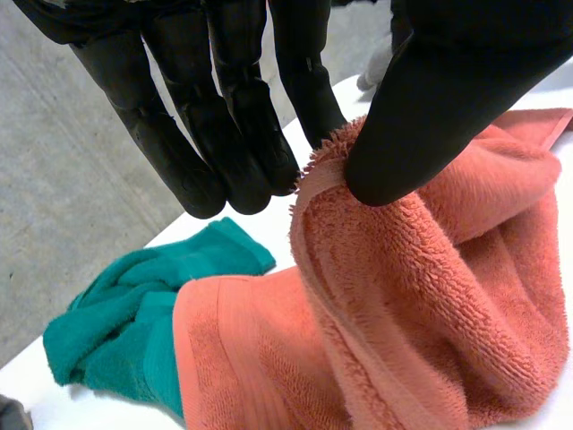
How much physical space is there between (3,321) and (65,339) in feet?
0.86

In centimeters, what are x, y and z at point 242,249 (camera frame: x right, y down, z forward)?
(-5.5, 3.8, 42.8)

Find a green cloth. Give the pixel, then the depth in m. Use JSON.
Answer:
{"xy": [134, 317], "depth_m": 0.373}

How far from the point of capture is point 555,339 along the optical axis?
18.1 centimetres

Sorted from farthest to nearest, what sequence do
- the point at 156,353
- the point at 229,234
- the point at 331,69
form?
1. the point at 331,69
2. the point at 229,234
3. the point at 156,353

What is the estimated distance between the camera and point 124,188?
2.047 feet

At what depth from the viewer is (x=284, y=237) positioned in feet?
1.50

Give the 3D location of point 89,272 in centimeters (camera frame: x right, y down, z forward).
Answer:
(-33.6, 9.3, 59.4)

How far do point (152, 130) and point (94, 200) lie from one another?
553 mm

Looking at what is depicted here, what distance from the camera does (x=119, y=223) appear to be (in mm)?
624

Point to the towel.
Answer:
(394, 296)

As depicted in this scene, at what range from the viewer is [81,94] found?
556mm

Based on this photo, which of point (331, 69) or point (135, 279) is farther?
point (331, 69)

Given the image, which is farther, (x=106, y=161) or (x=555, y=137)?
(x=106, y=161)

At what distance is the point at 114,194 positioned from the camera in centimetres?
61.1

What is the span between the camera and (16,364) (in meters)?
0.51

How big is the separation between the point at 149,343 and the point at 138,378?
3.0cm

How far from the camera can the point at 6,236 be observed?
51.0 centimetres

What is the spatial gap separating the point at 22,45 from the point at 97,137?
0.500ft
